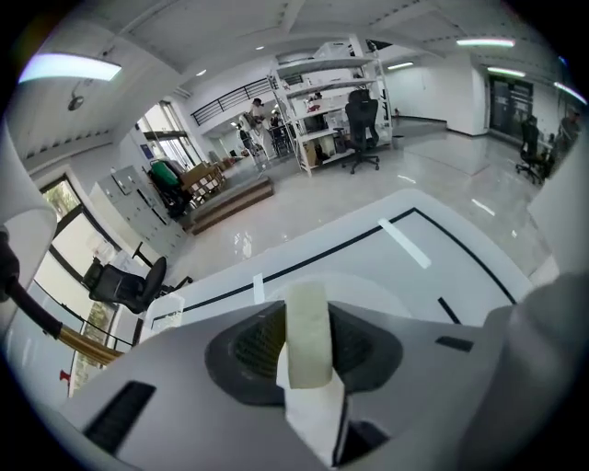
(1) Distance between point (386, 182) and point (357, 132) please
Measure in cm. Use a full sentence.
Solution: The segment joining point (386, 182) and point (357, 132) has a length of 83.9 centimeters.
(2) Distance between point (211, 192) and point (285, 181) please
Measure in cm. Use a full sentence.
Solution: The segment joining point (211, 192) and point (285, 181) has a length of 195.9 centimeters.
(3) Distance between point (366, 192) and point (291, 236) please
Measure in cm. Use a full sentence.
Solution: The segment joining point (366, 192) and point (291, 236) has a length of 114.9 centimeters.
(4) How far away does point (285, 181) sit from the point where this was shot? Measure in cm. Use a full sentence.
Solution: The z-distance from the camera to point (285, 181) is 270.5 centimeters.
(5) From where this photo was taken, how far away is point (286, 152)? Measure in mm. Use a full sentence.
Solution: Point (286, 152) lies at roughly 3578 millimeters from the camera.
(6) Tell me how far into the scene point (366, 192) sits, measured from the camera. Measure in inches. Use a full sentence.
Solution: From the lens, point (366, 192) is about 66.7 inches away.
